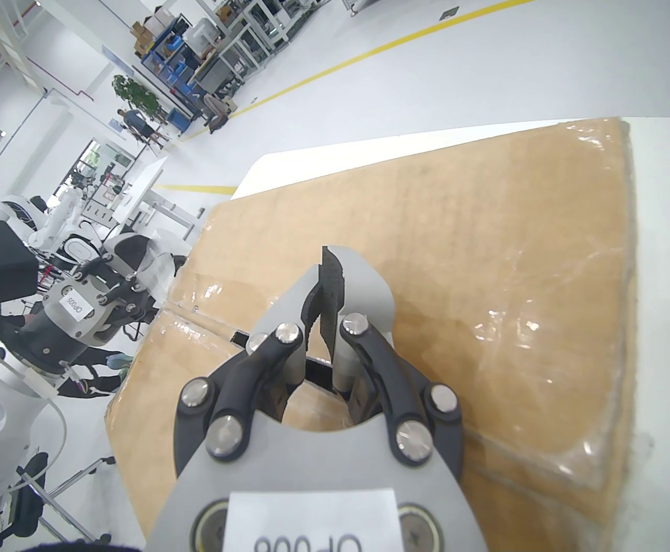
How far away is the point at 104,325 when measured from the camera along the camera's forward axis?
25.2 cm

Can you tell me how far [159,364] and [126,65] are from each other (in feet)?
22.07

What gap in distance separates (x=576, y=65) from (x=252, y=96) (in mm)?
3487

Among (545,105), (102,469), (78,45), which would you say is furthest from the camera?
(78,45)

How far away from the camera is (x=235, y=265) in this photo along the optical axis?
0.20 m

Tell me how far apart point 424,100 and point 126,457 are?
1.68m

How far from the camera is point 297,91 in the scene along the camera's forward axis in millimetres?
2465

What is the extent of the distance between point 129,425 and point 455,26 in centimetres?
225.4

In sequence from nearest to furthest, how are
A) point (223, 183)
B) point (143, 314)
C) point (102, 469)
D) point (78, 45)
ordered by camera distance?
point (143, 314), point (102, 469), point (223, 183), point (78, 45)

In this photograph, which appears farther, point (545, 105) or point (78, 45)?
point (78, 45)

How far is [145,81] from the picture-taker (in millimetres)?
4590

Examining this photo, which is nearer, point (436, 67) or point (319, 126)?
point (436, 67)

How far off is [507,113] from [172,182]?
4208 mm

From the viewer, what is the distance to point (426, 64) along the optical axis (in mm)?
1457

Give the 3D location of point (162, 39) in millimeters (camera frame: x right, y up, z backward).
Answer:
(-3051, 4004, -4187)

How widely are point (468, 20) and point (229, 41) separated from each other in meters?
3.85

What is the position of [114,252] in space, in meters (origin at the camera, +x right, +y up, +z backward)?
(-0.258, 0.011, -0.288)

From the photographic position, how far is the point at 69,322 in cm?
23.0

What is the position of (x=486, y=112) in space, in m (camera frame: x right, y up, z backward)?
(0.681, 0.659, -1.068)

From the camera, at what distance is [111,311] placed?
0.26 meters

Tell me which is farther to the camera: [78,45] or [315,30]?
[78,45]

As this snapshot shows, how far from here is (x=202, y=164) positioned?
10.653 ft

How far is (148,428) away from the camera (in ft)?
0.59
